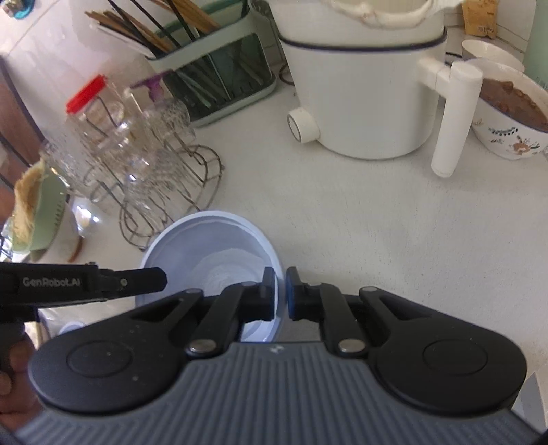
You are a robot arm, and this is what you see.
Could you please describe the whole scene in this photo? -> A black gripper is at the rim of a pale lavender-blue bowl on a light-coloured countertop. Behind it are a wire rack, a green caddy holding utensils, a white appliance with a handle, and a patterned bowl with something brown in it. A hand is partly visible at the left edge.
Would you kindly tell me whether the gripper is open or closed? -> Nearly closed, around a rim
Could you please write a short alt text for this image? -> A black gripper pinches the rim of a pale bowl on a cluttered kitchen counter.
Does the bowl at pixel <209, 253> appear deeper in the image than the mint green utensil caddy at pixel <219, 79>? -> no
